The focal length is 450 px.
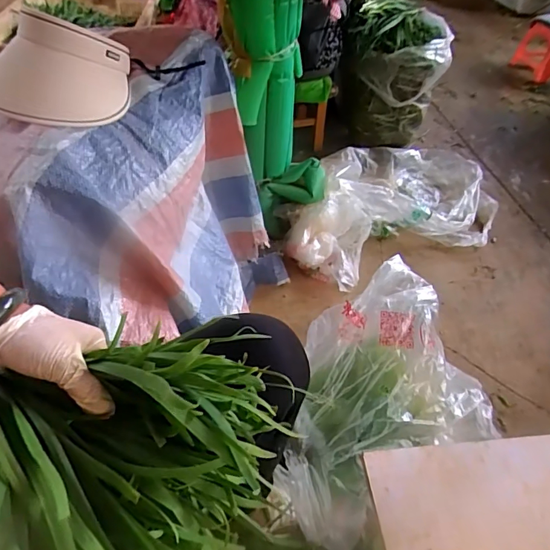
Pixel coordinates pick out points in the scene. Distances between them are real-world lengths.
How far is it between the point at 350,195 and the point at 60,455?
1053 millimetres

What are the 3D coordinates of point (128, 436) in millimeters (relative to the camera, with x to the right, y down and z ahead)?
(-114, 125, 347)

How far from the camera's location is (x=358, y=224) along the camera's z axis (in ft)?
4.04

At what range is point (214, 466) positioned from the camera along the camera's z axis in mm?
314

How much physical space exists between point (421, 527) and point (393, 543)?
0.04 metres

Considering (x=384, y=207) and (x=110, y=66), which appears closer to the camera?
(x=110, y=66)

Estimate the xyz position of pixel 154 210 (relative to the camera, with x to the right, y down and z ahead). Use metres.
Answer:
(-0.199, -0.107, 0.737)

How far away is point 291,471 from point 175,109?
0.65 m

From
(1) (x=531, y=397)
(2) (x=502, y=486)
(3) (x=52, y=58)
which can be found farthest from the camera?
(1) (x=531, y=397)

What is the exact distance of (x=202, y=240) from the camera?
88.9 cm

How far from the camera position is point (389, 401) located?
61.8 centimetres

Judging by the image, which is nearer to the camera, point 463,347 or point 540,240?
point 463,347

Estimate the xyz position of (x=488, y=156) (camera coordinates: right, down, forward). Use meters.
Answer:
(0.846, -0.469, 1.773)

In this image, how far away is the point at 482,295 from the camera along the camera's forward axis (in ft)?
4.01

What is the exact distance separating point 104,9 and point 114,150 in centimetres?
133.8

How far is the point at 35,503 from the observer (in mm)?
282

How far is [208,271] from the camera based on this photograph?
0.88 metres

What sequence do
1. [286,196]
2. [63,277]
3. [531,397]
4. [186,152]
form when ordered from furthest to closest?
1. [286,196]
2. [531,397]
3. [186,152]
4. [63,277]

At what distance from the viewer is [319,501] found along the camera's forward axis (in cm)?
63.4

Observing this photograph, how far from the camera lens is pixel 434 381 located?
64.1 cm

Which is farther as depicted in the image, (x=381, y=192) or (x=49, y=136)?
(x=381, y=192)

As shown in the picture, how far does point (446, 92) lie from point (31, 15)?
2080 millimetres

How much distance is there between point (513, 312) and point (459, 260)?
211mm
